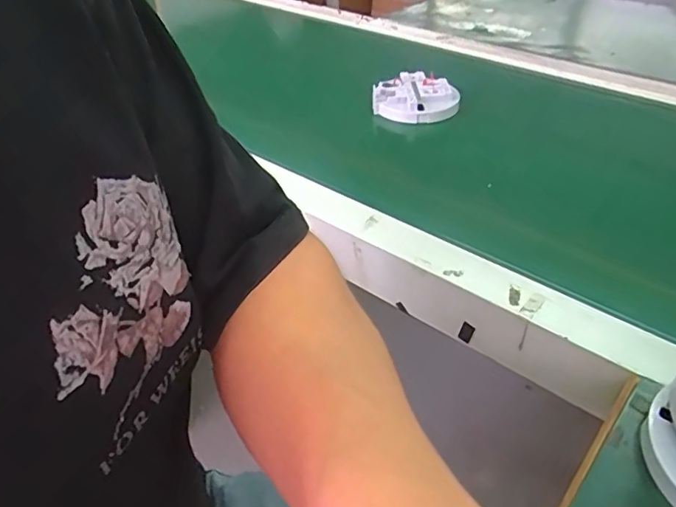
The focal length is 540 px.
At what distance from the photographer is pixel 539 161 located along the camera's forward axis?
0.963 meters

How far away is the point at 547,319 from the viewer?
37.5cm

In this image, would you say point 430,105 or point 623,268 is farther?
point 623,268

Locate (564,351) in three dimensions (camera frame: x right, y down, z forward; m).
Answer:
(0.156, 0.068, 0.374)

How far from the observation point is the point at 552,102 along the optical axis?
0.798 meters

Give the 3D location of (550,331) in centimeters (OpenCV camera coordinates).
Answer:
(14.6, 5.4, 37.2)

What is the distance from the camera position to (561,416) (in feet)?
1.328

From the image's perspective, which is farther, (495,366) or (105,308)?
(495,366)

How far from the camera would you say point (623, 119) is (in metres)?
0.764

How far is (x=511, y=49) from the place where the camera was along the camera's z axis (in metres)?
0.796

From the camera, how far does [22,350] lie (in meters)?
0.299

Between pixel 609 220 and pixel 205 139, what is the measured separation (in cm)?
93.9

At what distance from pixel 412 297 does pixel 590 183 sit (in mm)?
662

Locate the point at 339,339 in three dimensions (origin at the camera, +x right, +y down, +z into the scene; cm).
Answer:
(0.0, 3.6, 22.5)

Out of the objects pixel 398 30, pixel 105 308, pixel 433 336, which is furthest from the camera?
pixel 398 30

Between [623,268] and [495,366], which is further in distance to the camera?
[623,268]

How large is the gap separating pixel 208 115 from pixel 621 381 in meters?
0.305

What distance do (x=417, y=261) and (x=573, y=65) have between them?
476 millimetres

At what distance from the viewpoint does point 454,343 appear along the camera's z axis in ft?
1.448

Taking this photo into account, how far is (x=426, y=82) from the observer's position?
65.0cm

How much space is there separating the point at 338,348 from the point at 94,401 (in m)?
0.160

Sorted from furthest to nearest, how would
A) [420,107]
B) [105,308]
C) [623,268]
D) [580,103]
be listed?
[623,268] > [580,103] > [420,107] > [105,308]

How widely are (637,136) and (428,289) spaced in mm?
526
